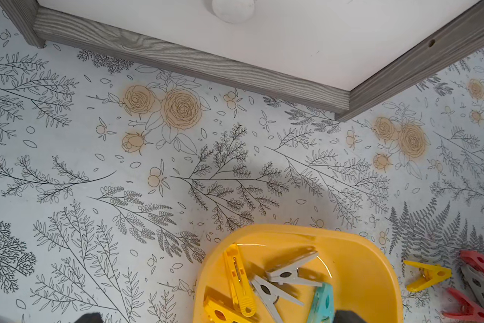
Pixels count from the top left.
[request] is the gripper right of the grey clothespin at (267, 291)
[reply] Nope
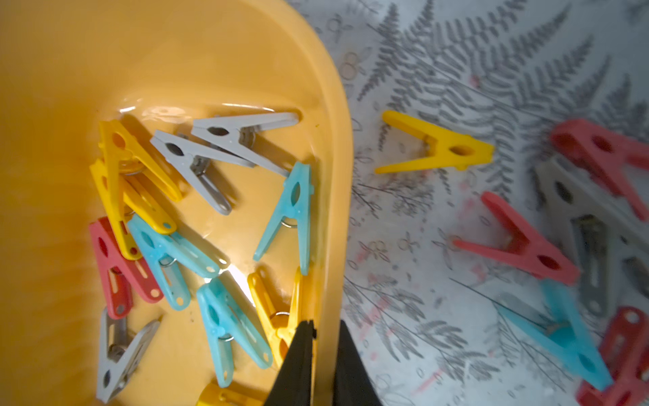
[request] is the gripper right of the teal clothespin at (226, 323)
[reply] Yep
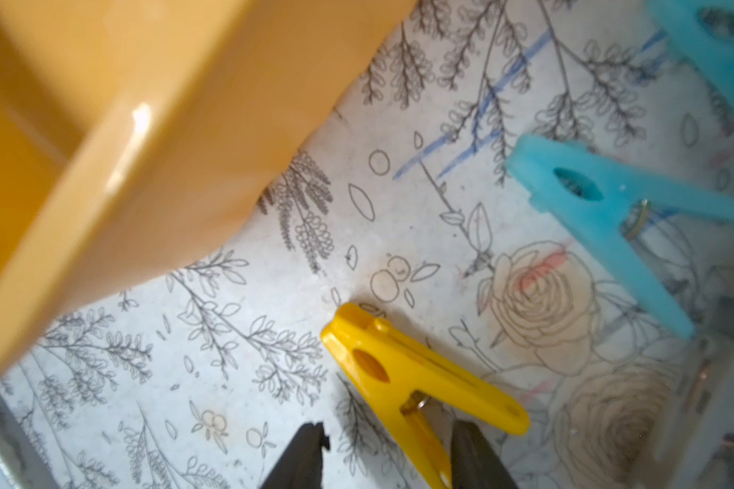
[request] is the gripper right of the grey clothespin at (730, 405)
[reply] Nope
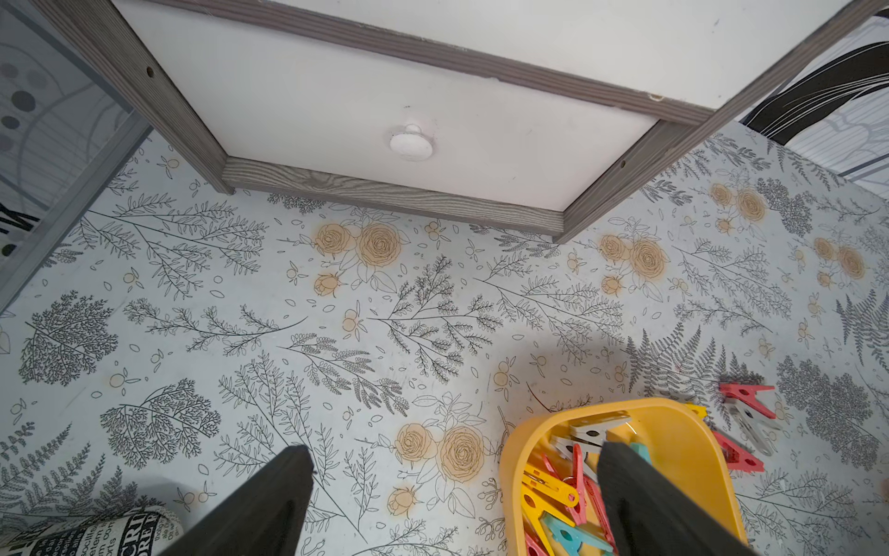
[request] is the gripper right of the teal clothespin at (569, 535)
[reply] Nope
